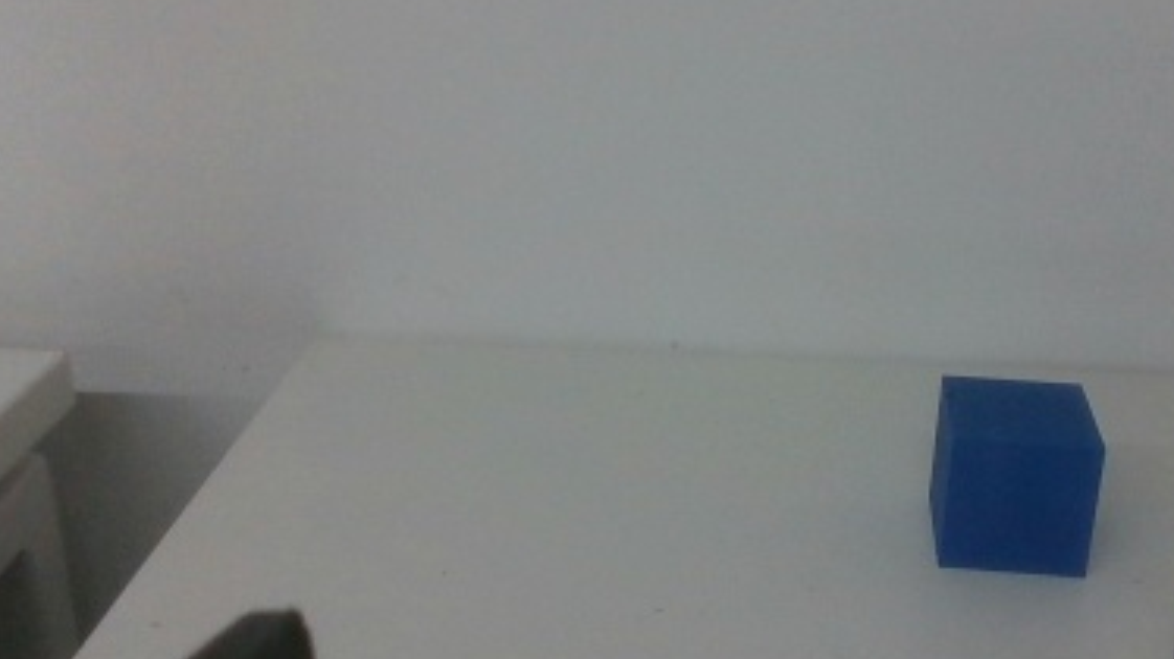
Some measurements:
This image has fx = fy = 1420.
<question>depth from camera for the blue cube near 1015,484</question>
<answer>roughly 48.4 cm</answer>
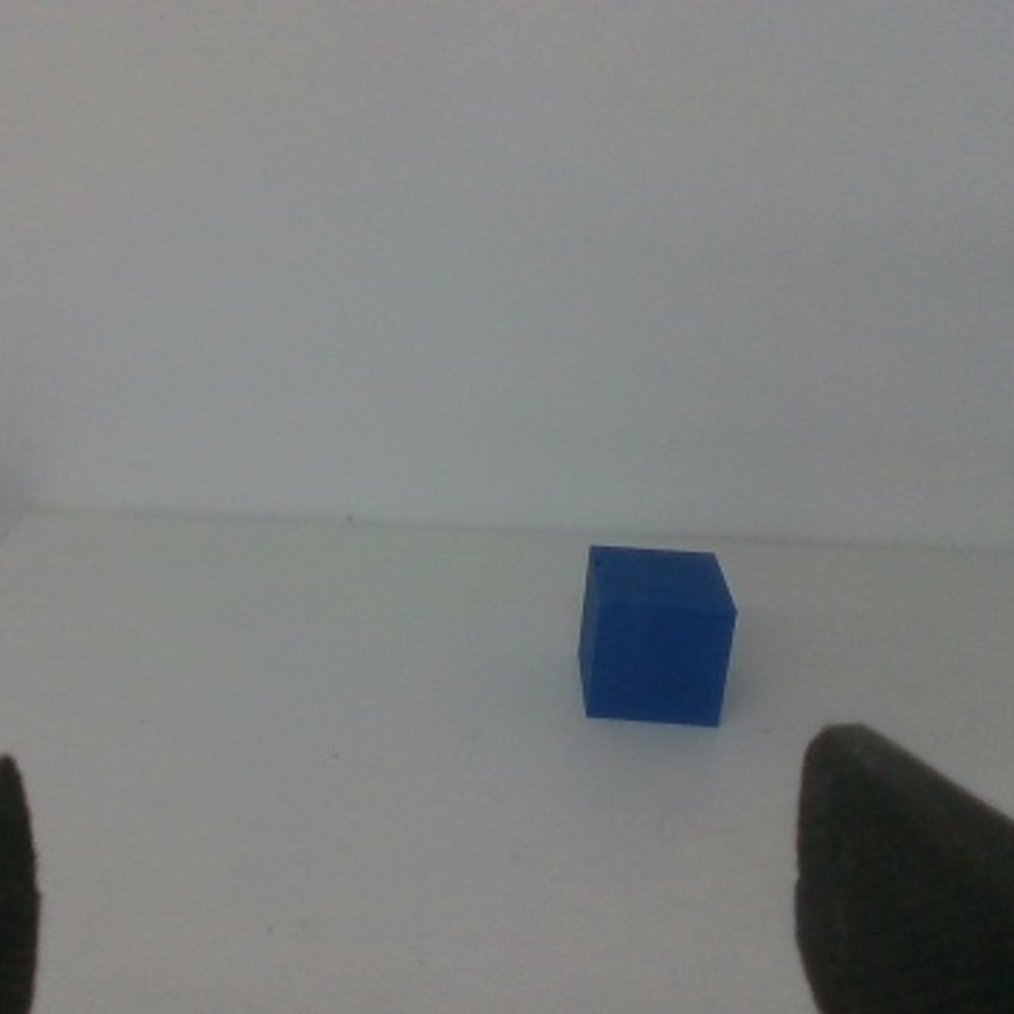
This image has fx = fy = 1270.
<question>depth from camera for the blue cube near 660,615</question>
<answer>roughly 47.8 cm</answer>
